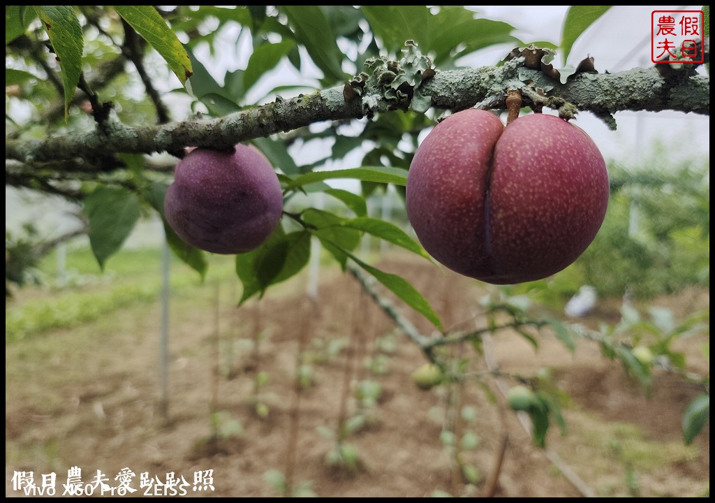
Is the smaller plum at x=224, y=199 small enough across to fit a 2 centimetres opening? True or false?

false

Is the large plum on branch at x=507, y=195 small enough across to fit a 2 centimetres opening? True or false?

false

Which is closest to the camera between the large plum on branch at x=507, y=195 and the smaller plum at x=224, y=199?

the large plum on branch

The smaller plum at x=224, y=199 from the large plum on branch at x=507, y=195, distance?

approx. 0.103 metres

